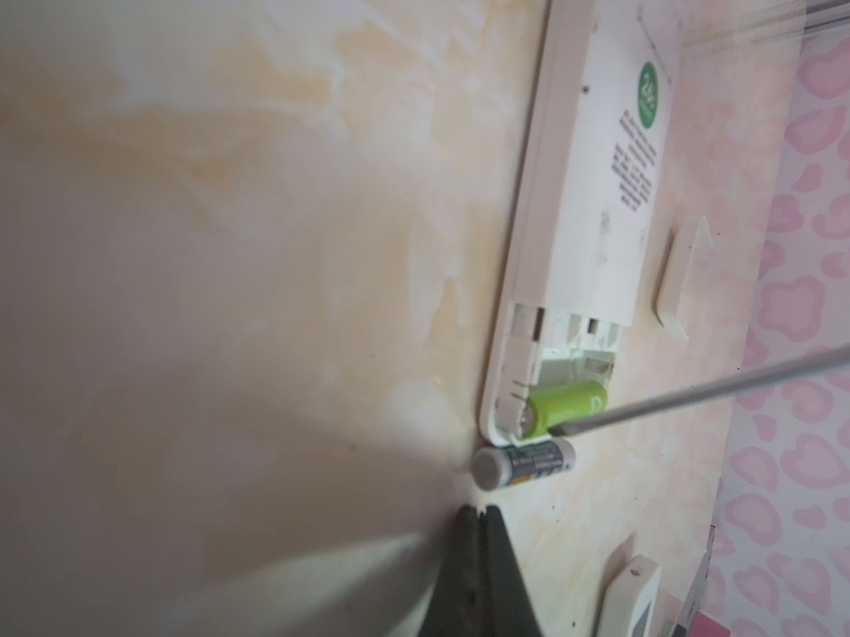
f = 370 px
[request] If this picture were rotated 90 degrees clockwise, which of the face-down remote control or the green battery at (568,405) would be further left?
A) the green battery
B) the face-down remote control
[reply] A)
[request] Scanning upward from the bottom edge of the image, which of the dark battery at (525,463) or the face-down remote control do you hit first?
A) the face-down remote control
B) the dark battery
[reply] B)
